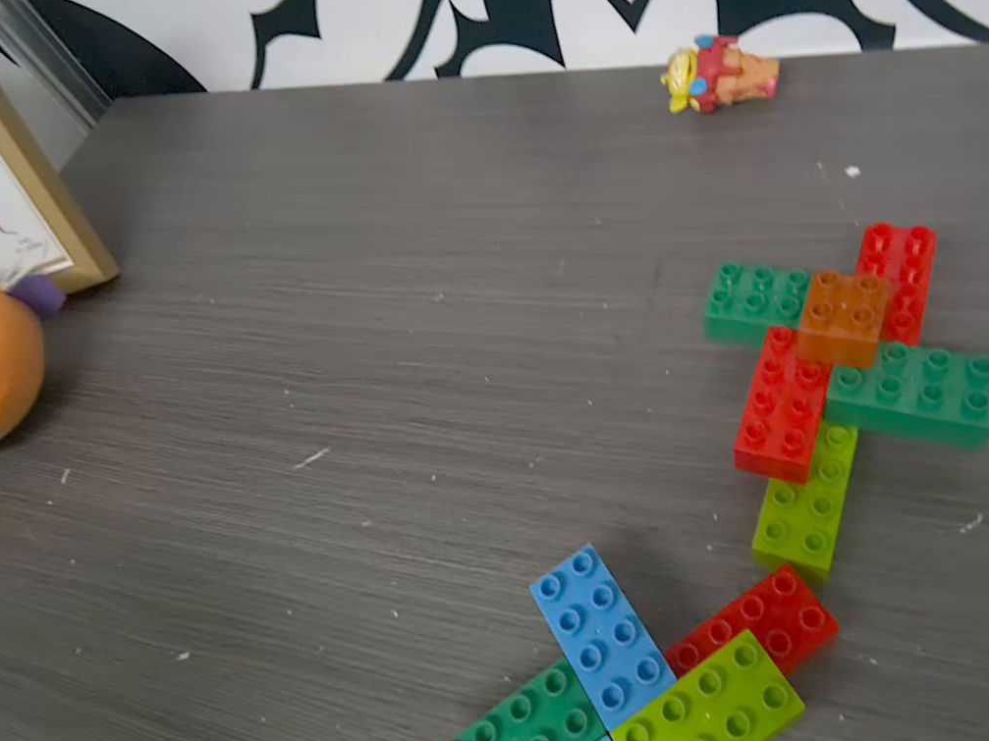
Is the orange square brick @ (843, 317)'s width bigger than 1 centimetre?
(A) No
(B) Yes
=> (B)
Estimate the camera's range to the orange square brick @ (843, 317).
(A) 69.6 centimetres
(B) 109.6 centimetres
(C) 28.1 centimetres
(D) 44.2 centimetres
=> (C)
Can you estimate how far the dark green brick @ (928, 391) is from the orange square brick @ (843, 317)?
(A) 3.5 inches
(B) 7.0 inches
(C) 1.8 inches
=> (C)
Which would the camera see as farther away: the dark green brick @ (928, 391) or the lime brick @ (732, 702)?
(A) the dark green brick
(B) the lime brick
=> (A)
